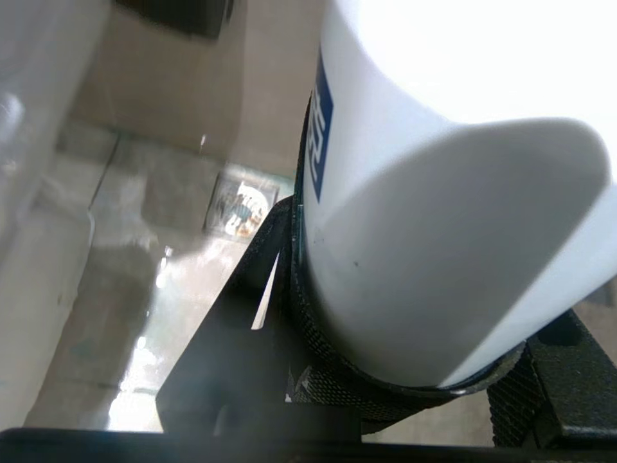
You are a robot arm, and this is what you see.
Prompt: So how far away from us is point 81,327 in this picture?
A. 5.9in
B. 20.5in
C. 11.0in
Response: B. 20.5in

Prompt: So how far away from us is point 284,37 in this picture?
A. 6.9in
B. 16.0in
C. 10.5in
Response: B. 16.0in

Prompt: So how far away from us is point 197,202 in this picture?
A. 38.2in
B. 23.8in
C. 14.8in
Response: B. 23.8in

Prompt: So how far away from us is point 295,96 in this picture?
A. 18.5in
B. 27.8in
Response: A. 18.5in

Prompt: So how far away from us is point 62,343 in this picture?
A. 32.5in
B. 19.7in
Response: B. 19.7in

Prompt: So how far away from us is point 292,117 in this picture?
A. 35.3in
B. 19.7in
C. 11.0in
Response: B. 19.7in

